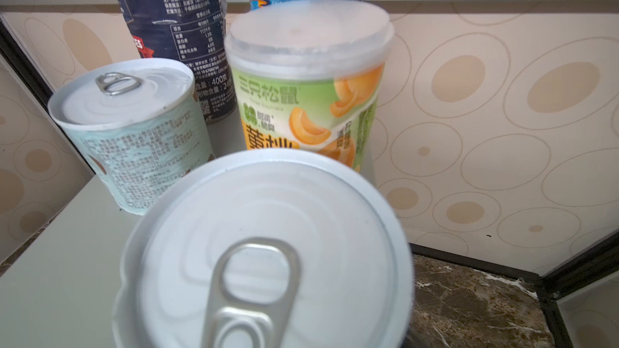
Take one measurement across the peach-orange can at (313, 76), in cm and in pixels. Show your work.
Real size ≈ 6.5 cm
Endpoints: (229, 60), (378, 90)
Size in pixels = √((378 - 229)² + (90 - 60)²) = 152 px
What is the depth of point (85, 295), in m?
0.121
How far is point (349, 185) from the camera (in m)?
0.090
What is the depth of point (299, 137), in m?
0.106
